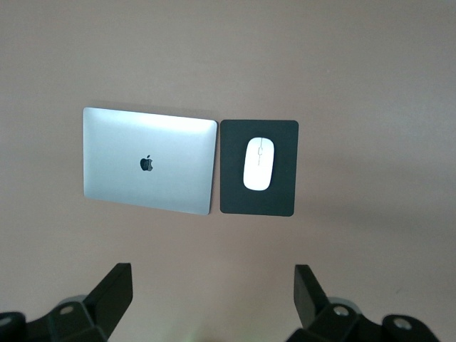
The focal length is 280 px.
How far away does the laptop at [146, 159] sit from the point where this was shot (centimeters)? 61.4 cm or so.
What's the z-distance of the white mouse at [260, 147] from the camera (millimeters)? I'd estimate 574 mm.
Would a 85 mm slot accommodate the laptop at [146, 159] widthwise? No
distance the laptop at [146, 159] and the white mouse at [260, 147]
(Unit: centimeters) Straight line: 25.3 cm.
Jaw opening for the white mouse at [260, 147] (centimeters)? I'd say 5.7 cm.
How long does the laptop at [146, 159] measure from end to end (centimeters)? 30.5 cm.
